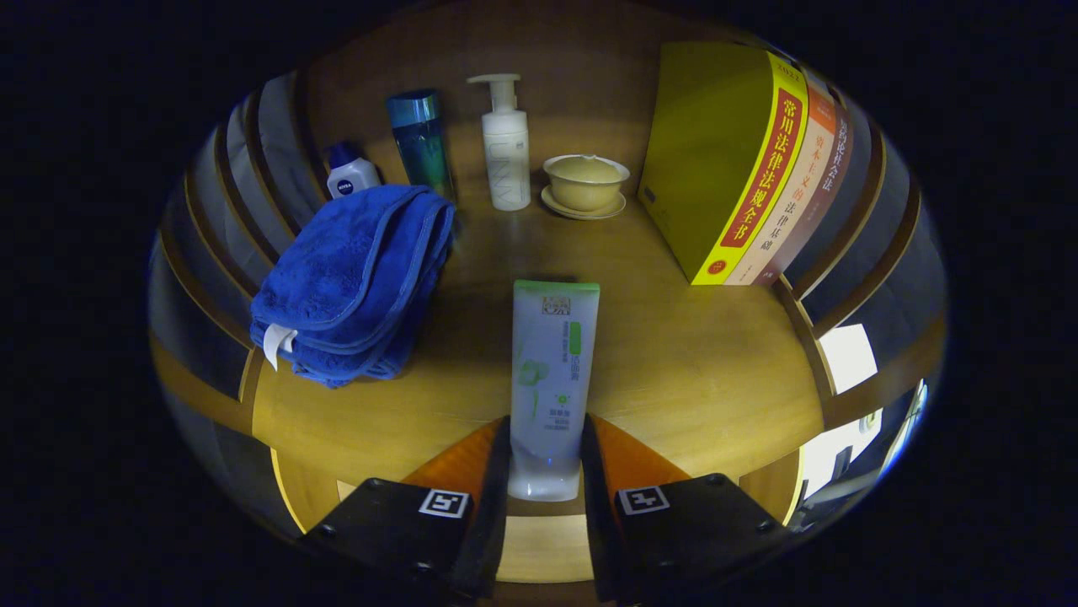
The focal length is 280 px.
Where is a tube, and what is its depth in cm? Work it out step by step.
Location: (552, 379)
Edge pixels: (512, 389), (587, 393)
Apparent size = √((587 − 512)² + (393 − 389)²) = 75 px
Physical size ≈ 3.4 cm
Distance = focal length × physical size / apparent size = 280 × 3.4 / 75 = 12.7 cm
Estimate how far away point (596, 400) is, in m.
0.16
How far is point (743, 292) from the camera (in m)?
0.22
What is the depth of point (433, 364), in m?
0.17
